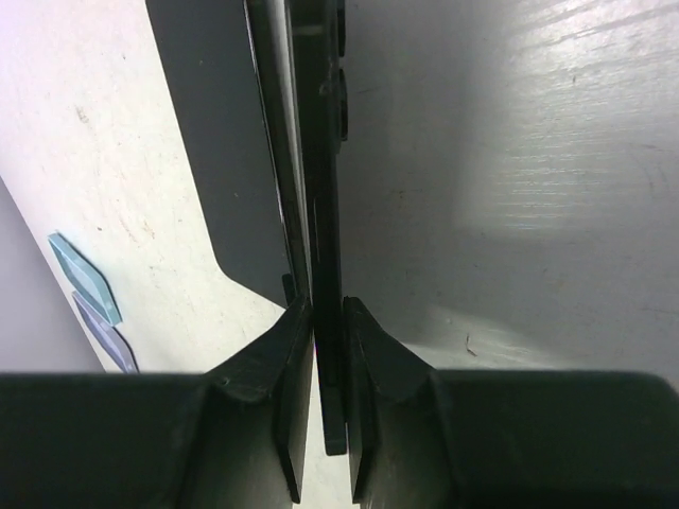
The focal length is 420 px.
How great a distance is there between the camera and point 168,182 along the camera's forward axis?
0.254 m

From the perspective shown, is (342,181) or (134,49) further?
(134,49)

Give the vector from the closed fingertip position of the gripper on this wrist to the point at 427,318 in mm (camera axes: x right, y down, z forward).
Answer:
(36, 6, 5)

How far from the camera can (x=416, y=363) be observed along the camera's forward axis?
0.283ft

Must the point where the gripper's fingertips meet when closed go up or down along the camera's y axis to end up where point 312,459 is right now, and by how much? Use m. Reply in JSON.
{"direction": "down", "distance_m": 0.123}

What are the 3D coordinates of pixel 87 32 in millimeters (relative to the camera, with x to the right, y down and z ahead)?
(-147, -130, 243)

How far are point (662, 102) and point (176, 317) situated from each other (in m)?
0.347

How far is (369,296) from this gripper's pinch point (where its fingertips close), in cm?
2.7

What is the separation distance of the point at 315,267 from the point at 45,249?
71.8 cm

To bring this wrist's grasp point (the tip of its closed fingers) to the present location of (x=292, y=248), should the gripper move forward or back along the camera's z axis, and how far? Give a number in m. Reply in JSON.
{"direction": "forward", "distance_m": 0.033}

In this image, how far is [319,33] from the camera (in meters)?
0.082

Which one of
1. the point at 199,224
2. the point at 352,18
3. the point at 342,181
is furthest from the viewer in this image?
the point at 199,224

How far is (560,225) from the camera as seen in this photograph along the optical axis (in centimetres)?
10.8

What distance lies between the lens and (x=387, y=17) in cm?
11.5

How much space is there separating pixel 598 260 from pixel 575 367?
0.119ft

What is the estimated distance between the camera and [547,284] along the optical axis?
117mm

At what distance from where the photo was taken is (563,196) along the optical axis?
104mm

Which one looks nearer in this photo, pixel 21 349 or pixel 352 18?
pixel 352 18

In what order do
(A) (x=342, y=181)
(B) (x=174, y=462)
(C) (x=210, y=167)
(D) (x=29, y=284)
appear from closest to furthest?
(B) (x=174, y=462), (A) (x=342, y=181), (C) (x=210, y=167), (D) (x=29, y=284)

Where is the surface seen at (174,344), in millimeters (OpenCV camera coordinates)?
(-153, 86, 392)

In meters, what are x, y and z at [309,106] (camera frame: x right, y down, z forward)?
(-0.006, -0.031, 0.089)

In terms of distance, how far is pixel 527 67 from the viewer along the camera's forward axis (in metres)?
0.098

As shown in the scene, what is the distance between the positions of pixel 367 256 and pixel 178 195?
5.69 inches

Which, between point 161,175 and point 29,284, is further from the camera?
point 29,284

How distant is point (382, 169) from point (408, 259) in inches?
1.31

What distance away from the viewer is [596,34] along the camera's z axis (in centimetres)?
8.6

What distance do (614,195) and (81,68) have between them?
0.310 m
